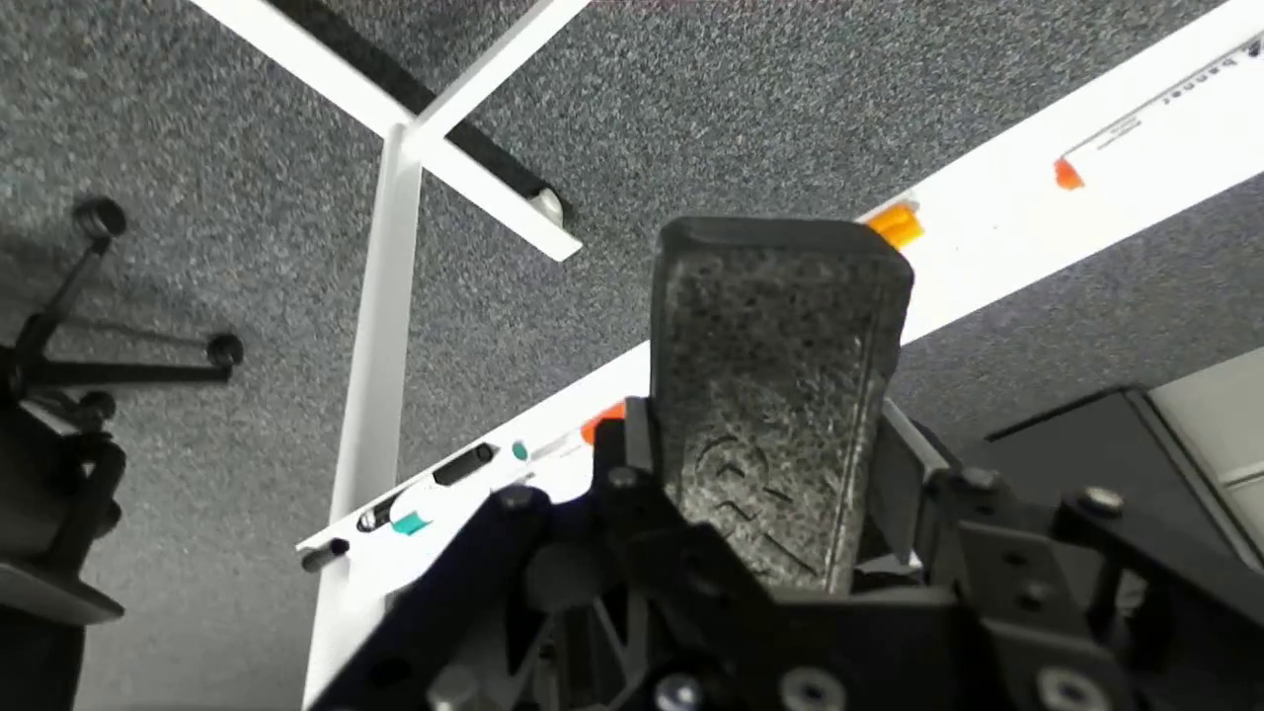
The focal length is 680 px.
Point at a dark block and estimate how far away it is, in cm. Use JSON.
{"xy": [780, 337], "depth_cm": 13.9}
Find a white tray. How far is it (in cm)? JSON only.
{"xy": [996, 233], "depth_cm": 35.1}
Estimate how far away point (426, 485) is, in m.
0.480
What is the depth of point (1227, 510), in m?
1.946
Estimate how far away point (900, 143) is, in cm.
127.8
